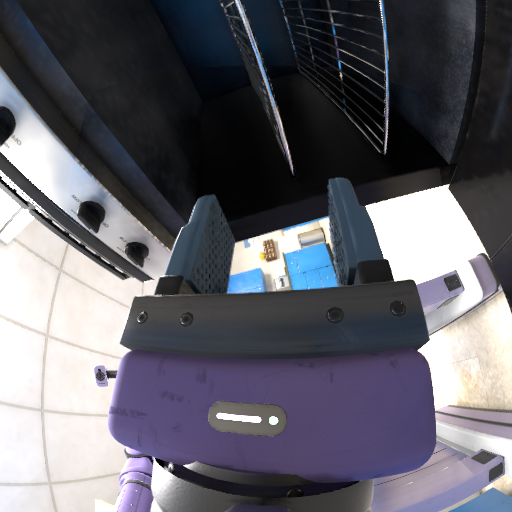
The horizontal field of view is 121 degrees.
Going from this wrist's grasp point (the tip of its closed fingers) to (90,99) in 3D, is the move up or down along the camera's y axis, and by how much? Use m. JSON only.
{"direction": "up", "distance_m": 0.147}

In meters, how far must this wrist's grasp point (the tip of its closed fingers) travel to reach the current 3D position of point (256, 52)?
0.207

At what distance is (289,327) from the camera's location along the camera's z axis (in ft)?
0.202

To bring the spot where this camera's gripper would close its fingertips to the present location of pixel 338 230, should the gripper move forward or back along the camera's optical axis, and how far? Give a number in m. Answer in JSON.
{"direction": "back", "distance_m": 0.033}

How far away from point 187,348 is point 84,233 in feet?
1.134

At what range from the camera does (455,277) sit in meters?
0.452

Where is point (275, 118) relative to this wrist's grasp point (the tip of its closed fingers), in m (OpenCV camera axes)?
(0.014, -0.152, 0.146)

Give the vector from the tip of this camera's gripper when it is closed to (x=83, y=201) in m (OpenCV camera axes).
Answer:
(-0.230, -0.046, 0.120)

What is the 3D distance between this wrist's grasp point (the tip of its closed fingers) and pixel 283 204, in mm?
252

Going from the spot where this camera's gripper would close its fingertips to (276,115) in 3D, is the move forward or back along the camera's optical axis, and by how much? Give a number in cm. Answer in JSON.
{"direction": "forward", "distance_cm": 14.1}

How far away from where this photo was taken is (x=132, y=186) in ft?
0.953

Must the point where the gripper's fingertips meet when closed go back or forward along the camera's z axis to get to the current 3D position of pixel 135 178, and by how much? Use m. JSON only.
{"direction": "forward", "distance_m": 0.152}

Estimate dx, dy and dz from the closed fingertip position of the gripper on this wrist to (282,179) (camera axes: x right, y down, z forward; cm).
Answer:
(3.4, -10.8, 27.1)

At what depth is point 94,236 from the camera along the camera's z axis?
12.46 inches

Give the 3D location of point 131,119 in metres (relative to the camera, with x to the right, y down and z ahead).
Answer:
(-0.169, -0.185, 0.263)

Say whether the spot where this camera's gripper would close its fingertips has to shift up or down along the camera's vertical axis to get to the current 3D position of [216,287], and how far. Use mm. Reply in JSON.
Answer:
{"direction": "down", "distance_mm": 38}

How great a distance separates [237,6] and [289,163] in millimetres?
230

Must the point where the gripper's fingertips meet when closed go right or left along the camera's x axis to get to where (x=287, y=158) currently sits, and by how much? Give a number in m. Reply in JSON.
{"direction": "right", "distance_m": 0.035}

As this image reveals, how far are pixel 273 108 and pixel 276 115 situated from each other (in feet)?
0.036

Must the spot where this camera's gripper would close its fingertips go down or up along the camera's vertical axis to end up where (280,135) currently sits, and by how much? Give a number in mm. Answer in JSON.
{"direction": "up", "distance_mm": 139}
